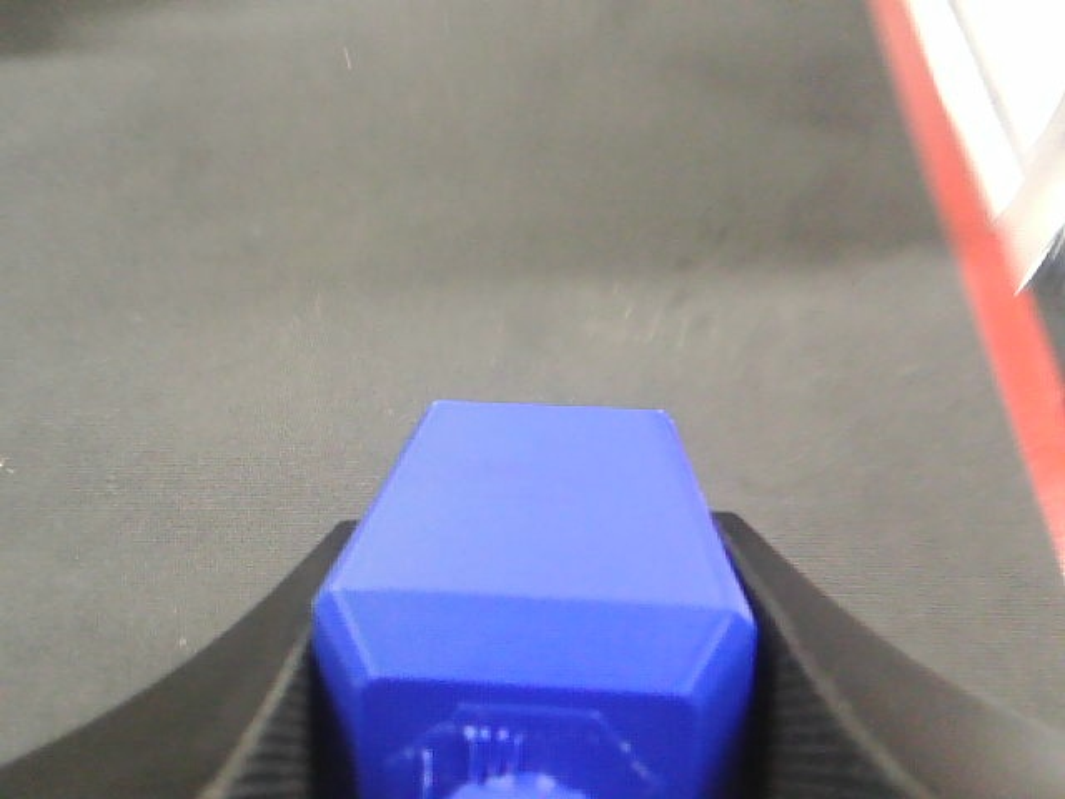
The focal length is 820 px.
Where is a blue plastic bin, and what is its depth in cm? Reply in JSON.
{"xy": [536, 568], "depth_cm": 9.4}
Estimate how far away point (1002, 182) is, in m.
0.59
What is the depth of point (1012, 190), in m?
0.57
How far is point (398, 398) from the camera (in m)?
0.52
